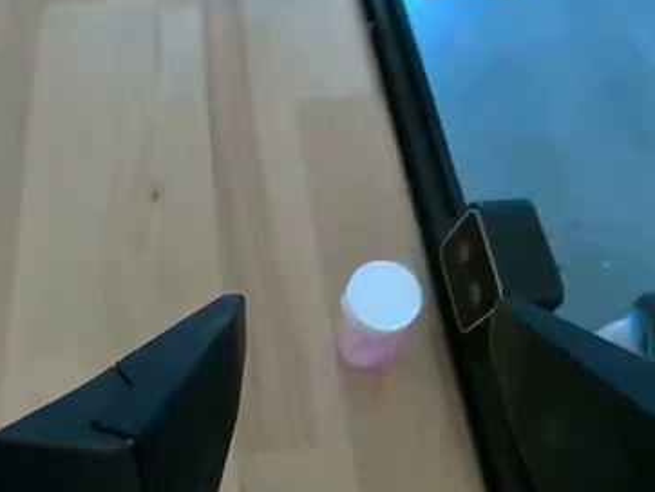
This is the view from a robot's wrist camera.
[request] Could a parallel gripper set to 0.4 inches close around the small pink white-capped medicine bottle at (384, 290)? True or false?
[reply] False.
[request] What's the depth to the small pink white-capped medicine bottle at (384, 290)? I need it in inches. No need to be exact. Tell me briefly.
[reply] Approximately 8 inches.
